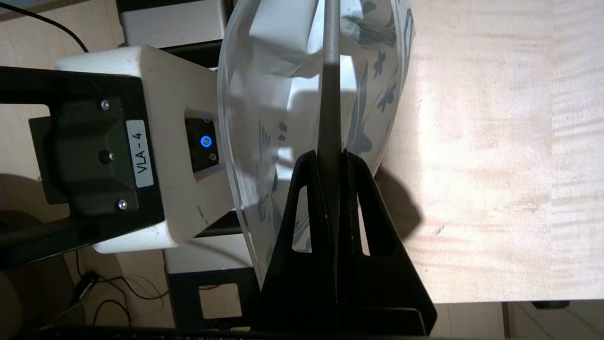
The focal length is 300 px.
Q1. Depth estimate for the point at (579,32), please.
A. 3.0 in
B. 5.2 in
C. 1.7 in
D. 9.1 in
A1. D

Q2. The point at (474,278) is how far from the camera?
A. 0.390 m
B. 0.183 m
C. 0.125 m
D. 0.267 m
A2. D

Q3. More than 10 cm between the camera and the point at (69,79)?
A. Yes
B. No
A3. A

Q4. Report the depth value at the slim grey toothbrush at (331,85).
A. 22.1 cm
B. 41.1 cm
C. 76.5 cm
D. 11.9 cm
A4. D

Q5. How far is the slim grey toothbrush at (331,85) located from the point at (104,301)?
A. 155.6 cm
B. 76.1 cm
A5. A

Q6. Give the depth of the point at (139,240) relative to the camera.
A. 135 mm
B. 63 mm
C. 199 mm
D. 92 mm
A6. C

